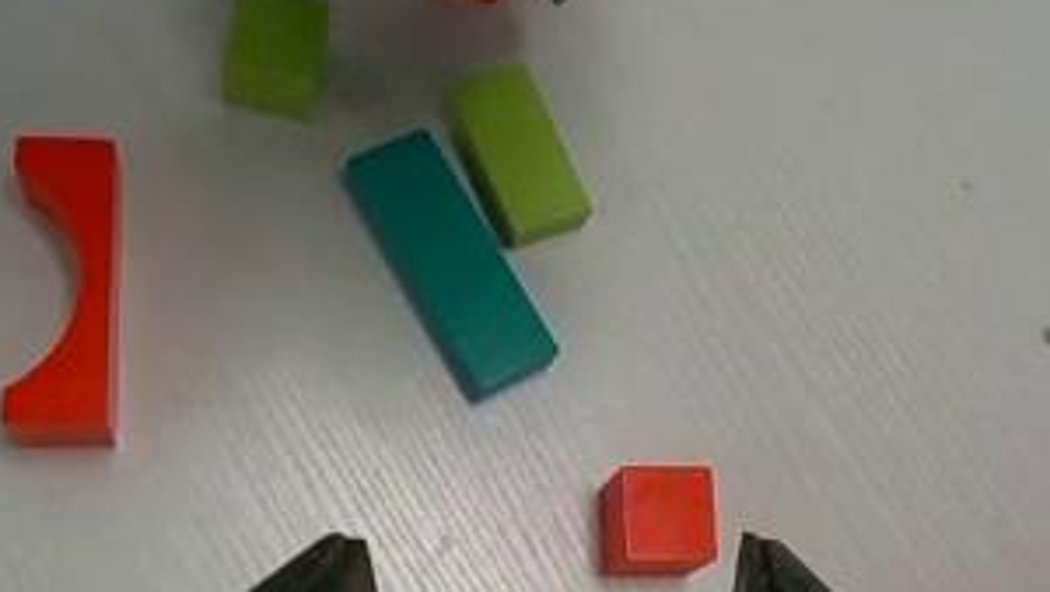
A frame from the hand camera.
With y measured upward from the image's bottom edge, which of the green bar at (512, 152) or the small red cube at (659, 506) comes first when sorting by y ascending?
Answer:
The small red cube
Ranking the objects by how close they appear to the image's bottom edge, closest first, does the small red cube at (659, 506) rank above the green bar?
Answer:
Yes
